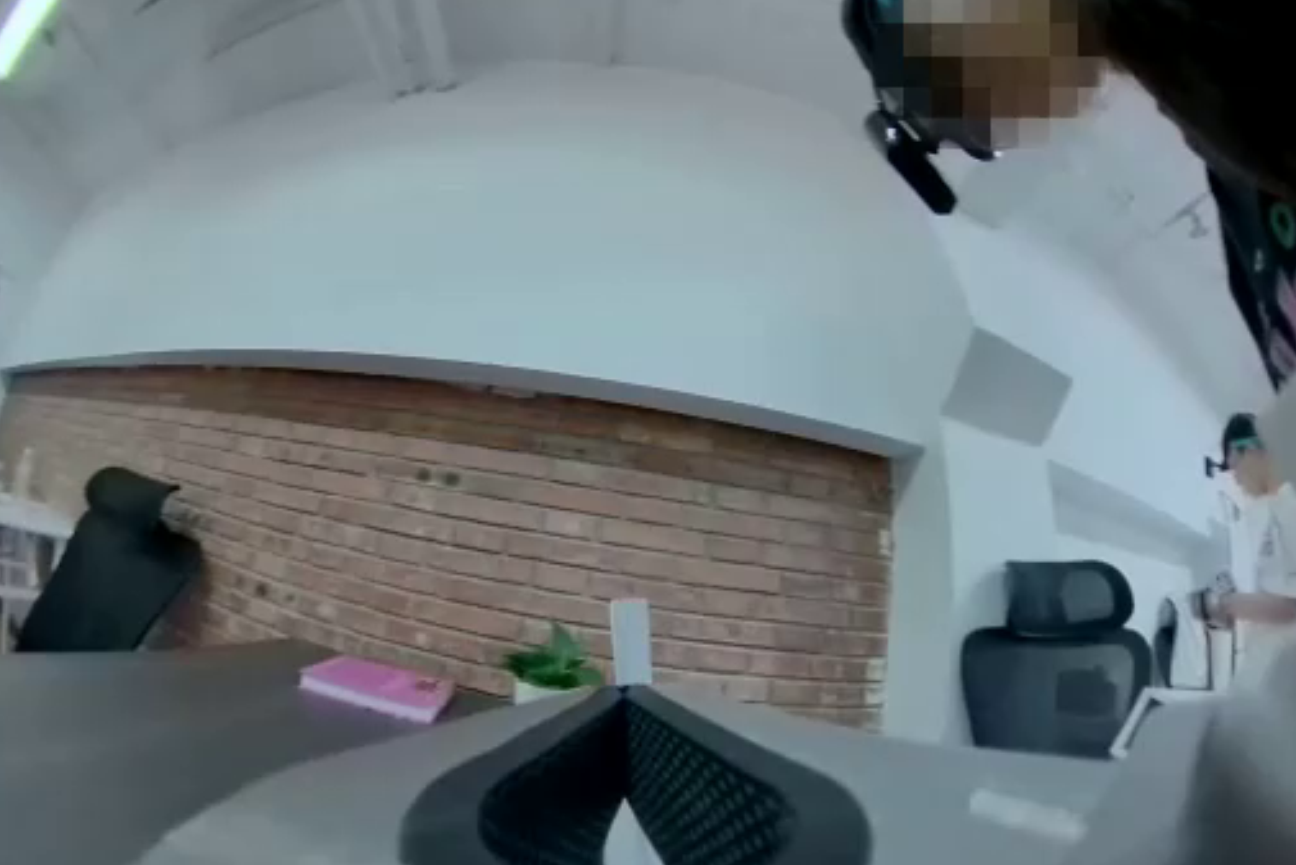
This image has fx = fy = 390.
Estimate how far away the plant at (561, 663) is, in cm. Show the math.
Real size ≈ 10.2 cm
Endpoints: (530, 685), (583, 649)
Apparent size = √((583 - 530)² + (685 - 649)²) = 64 px
Distance from the camera = focal length × real size / apparent size = 390 × 10.2 / 64 = 62.2 cm
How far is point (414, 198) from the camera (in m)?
0.905
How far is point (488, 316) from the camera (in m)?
0.797
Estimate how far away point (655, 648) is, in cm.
76.8
